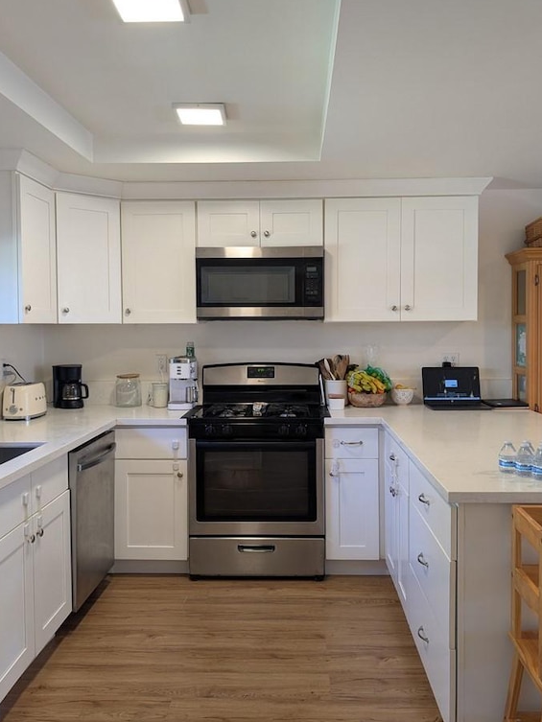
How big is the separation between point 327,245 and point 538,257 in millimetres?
1233

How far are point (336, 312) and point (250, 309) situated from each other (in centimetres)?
52

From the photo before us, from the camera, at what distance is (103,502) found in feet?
9.38

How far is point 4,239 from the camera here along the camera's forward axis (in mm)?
2689

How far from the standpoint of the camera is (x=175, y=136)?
2.74 meters

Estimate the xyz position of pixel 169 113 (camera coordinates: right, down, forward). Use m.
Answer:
(-0.47, -1.15, 2.48)

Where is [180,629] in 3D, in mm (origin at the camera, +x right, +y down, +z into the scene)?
(-413, 1233, 2505)

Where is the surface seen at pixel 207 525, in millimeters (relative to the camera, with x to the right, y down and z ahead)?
(-350, 912, 3003)

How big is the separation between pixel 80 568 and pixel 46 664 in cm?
41

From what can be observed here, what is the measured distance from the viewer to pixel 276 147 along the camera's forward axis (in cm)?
275

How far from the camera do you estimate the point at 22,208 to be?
2.71 metres

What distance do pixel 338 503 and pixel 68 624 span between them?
4.78 feet

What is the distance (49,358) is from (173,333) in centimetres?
84

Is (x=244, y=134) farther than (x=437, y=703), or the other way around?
(x=244, y=134)

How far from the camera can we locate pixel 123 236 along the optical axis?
10.7ft

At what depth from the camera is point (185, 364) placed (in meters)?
3.29

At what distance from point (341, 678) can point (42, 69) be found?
8.59ft

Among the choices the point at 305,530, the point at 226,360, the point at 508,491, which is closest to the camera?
the point at 508,491

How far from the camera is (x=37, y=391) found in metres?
3.07

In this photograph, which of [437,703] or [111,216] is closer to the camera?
[437,703]

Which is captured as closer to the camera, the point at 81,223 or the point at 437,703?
the point at 437,703

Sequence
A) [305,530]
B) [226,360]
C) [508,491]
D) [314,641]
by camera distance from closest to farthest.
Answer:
1. [508,491]
2. [314,641]
3. [305,530]
4. [226,360]

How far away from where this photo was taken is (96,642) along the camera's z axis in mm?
2409
